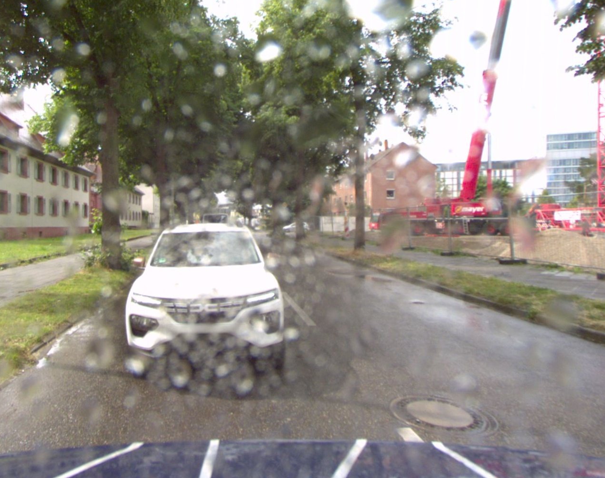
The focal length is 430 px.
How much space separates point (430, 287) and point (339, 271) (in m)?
4.08

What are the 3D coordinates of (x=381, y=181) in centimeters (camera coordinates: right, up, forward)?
(1040, 836, 6642)

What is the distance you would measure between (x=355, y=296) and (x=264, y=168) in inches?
1393

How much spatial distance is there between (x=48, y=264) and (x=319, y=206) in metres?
57.1

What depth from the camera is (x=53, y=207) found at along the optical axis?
35.5m

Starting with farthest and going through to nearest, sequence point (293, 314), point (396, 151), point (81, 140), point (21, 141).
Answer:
1. point (396, 151)
2. point (21, 141)
3. point (81, 140)
4. point (293, 314)

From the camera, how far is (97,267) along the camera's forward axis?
1086cm

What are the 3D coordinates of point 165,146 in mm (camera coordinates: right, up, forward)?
(-7254, 4793, 21453)

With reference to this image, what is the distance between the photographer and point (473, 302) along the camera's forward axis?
924 cm

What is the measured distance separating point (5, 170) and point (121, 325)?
31051 millimetres

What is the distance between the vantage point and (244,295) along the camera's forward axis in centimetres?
423

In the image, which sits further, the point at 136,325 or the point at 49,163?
the point at 49,163

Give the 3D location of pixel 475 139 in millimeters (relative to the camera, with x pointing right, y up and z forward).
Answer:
(17102, 10461, 49743)

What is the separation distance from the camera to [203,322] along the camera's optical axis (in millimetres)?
3830

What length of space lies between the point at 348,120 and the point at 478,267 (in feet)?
49.5

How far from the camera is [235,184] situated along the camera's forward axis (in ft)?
243

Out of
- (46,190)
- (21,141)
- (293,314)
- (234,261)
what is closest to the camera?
(234,261)

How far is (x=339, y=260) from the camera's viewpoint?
18.1 m

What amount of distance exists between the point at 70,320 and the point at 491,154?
163 ft

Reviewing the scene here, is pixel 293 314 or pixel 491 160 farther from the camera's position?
pixel 491 160

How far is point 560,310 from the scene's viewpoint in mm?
8208

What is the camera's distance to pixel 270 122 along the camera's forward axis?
2518 centimetres

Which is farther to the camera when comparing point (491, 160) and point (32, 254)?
point (491, 160)
